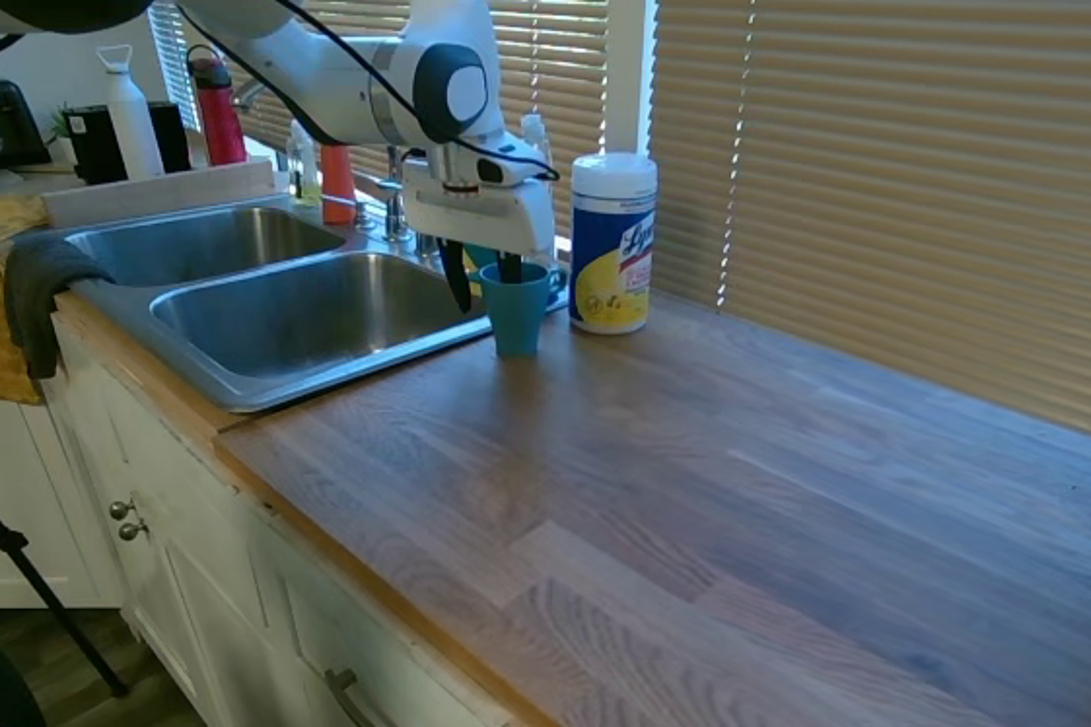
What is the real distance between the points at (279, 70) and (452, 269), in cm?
30.8
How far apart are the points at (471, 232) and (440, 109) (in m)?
0.188
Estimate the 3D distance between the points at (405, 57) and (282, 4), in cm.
17.4
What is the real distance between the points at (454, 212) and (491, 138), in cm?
10.3
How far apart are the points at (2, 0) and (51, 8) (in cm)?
2.2
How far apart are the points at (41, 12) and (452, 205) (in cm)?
53.5
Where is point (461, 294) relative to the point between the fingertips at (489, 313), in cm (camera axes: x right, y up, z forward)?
-3.3, 2.4, 0.0
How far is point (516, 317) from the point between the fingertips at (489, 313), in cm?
4.3
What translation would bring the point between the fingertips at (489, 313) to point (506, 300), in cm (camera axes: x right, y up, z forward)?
2.4, 0.8, -4.6
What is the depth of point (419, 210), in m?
0.889
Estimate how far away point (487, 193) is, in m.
0.802
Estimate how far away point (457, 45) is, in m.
0.686
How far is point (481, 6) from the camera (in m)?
0.725
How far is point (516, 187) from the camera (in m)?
0.780
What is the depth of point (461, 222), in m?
0.857
